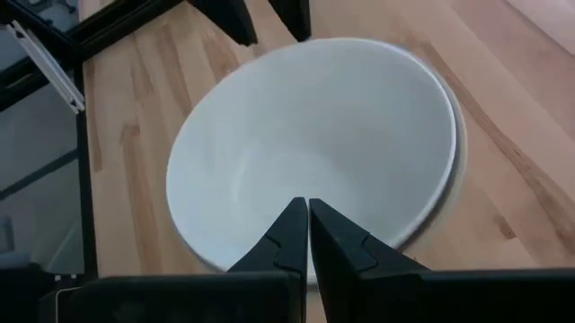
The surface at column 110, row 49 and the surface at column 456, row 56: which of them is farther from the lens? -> In this photo, of the surface at column 110, row 49 and the surface at column 456, row 56, the more distant one is the surface at column 110, row 49.
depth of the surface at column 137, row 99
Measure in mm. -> In camera coordinates, the surface at column 137, row 99 has a depth of 458 mm.
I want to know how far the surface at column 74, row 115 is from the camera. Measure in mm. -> The scene depth at the surface at column 74, row 115 is 495 mm.
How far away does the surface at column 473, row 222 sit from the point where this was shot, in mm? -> In camera coordinates, the surface at column 473, row 222 has a depth of 267 mm.
